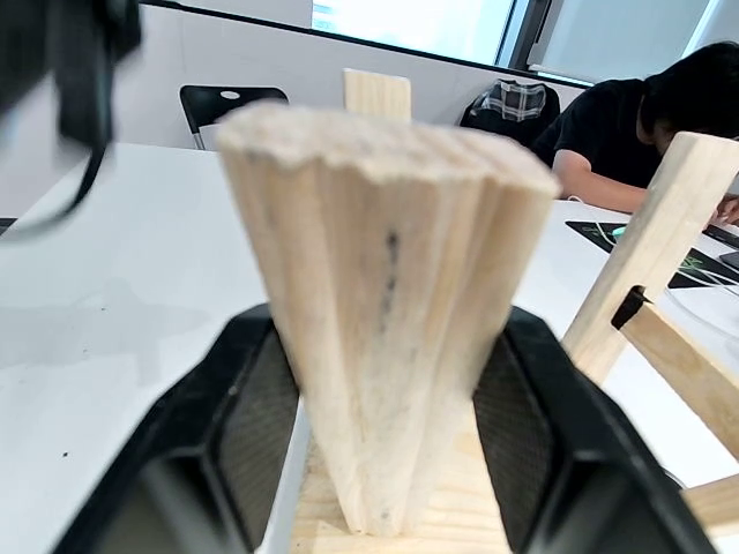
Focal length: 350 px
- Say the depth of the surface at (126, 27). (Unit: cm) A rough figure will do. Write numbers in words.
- Thirteen centimetres.
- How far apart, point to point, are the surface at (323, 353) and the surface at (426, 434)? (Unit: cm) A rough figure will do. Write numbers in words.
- Four centimetres.
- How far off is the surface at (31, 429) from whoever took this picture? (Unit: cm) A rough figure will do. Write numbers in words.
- Twenty-one centimetres.
